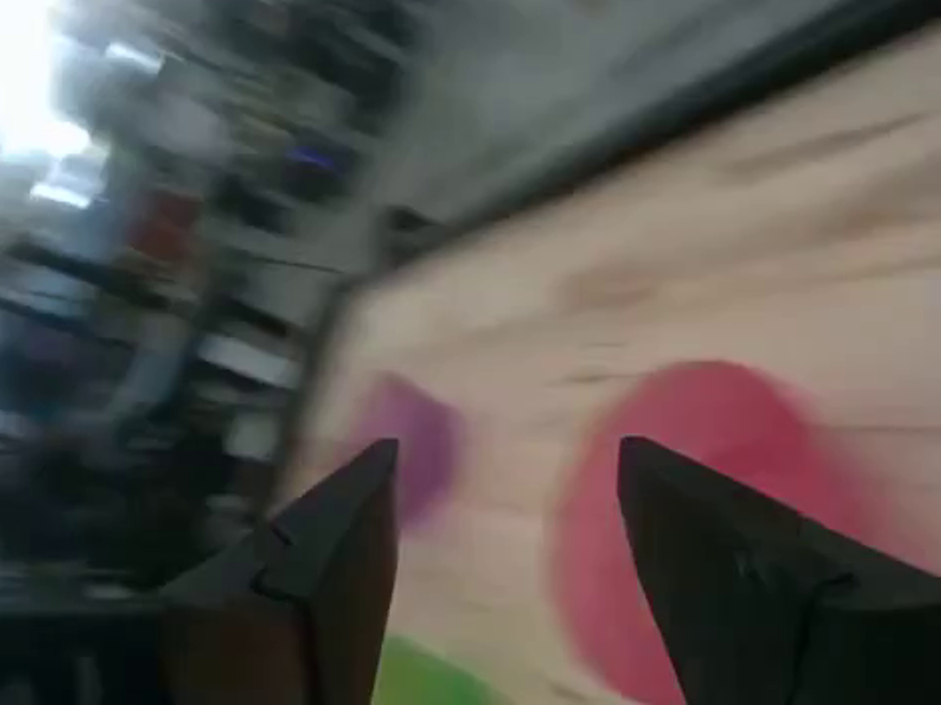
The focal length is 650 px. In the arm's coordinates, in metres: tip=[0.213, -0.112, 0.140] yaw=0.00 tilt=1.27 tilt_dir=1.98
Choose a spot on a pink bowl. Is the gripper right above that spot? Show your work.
Pink bowl: at (724, 420)
Going straight down, the gripper lands at: (928, 643)
Offset right in the image ≈ -0.038 m
Offset up in the image ≈ 0.099 m
Image right, in the arm's axes = (cos(yaw), sin(yaw)) = (cos(0.00), sin(0.00)) = (1.000, 0.000)
Image up, in the arm's axes = (-sin(yaw), cos(yaw)) = (0.000, 1.000)
Move = offset right × image right + offset up × image up = -0.038 × (1.000, 0.000) + 0.099 × (0.000, 1.000) = (-0.038, 0.099) m
Target = tip + move = (0.213, -0.112) + (-0.038, 0.099) = (0.175, -0.013) m
Length of the move = √((-0.038)² + 0.099²) = 0.106 m
Lined up (within 0.02 m)? 0.106 ≥ 0.02, so no
